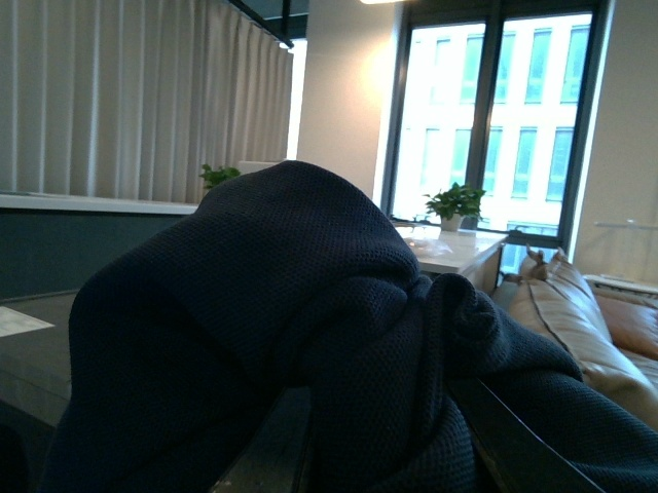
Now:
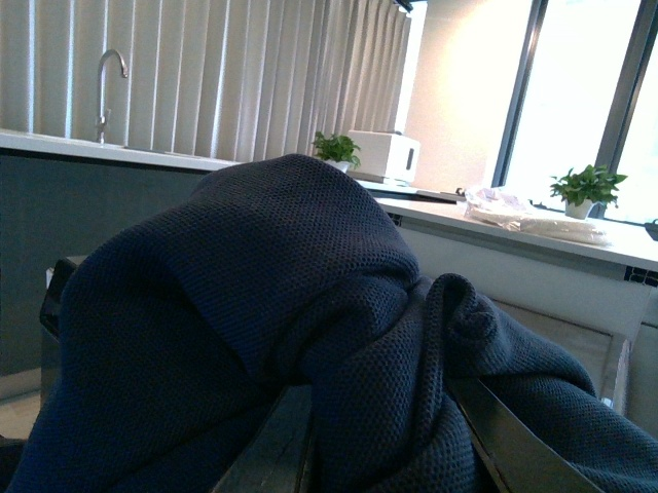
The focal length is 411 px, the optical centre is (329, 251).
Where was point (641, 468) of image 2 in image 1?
on the gripper
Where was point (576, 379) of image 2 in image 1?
on the gripper
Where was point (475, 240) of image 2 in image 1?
hidden
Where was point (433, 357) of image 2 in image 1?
on the gripper
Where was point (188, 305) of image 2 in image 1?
on the gripper
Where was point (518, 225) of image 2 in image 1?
hidden
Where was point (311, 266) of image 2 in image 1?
moved
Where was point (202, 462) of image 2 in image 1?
on the gripper
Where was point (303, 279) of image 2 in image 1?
moved
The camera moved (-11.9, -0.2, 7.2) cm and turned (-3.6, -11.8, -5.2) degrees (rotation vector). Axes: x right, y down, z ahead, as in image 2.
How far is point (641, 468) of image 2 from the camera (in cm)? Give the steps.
Same point in image 1: it moves with the camera, so can't triangulate
Depth by eye ≈ 9.1 cm
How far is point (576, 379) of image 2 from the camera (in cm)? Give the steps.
Same point in image 1: it moves with the camera, so can't triangulate
Depth by eye ≈ 9.9 cm
